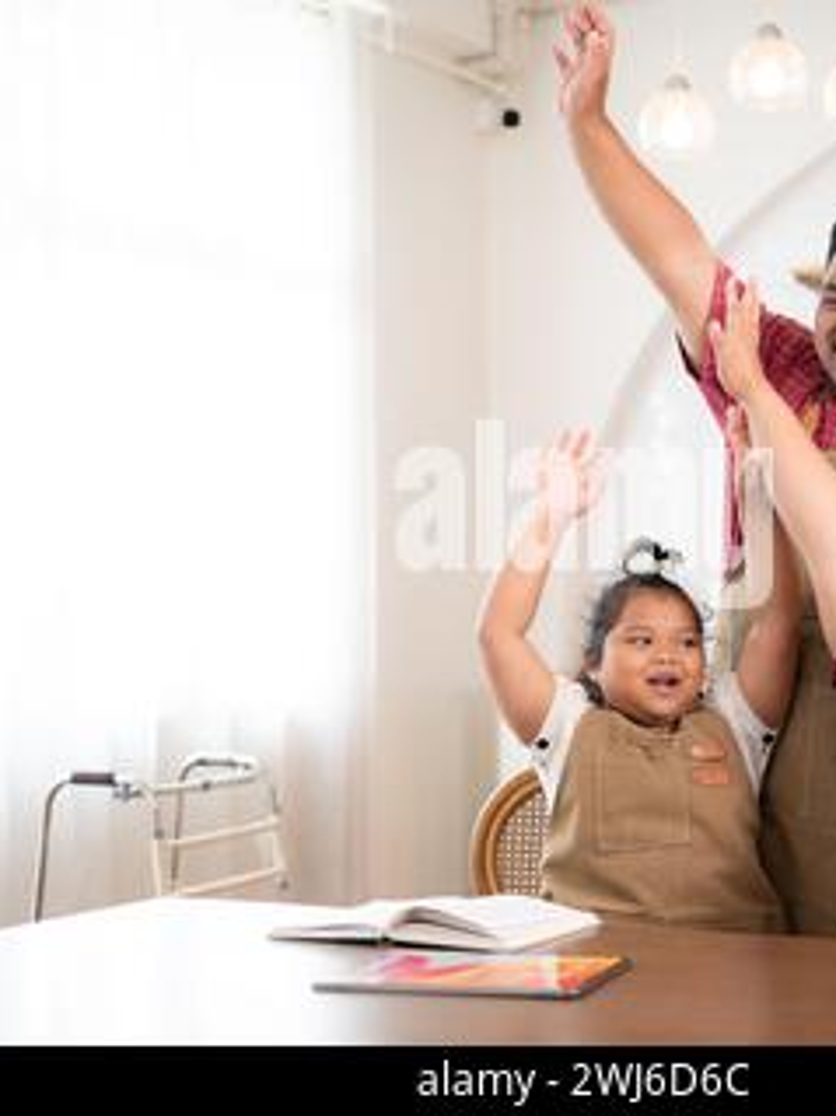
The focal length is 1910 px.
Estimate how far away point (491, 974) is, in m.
1.66
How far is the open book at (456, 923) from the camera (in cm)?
186.4
